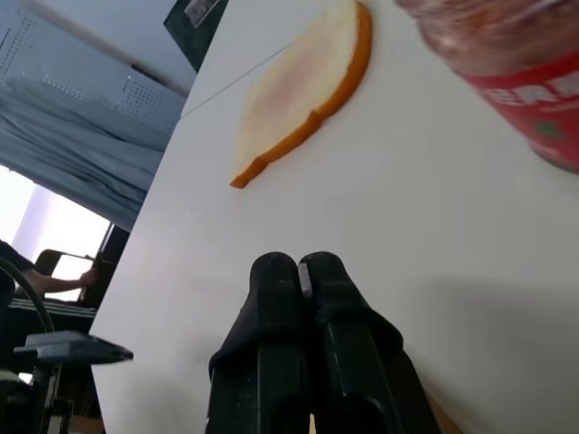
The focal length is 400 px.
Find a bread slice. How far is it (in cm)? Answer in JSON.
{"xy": [318, 72], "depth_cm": 25.8}
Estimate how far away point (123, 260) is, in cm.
60.8
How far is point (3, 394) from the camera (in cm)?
21.0
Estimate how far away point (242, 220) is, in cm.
29.6
